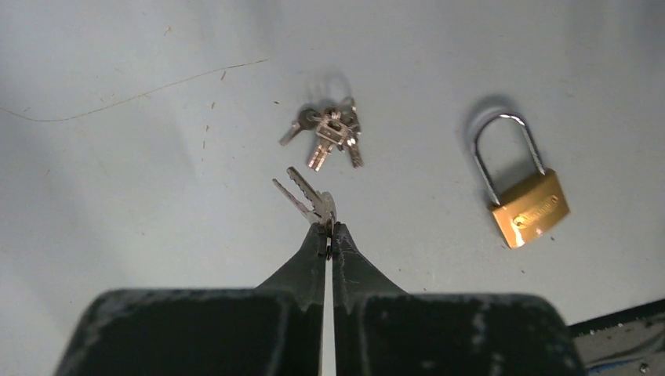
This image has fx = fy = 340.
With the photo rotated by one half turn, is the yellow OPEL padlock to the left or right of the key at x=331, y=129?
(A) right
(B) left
(B) left
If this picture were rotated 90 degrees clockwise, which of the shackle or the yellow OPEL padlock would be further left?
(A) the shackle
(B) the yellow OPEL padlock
(B) the yellow OPEL padlock
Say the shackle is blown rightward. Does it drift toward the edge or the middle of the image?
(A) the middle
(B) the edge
(B) the edge
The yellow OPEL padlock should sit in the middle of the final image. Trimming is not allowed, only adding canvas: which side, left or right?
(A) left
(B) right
(B) right
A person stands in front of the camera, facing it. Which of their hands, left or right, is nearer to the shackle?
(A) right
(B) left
(B) left
